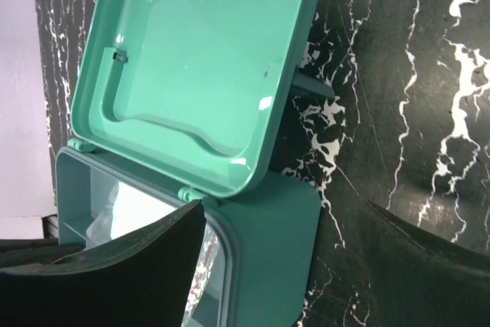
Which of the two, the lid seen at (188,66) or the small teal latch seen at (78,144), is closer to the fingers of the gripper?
The lid
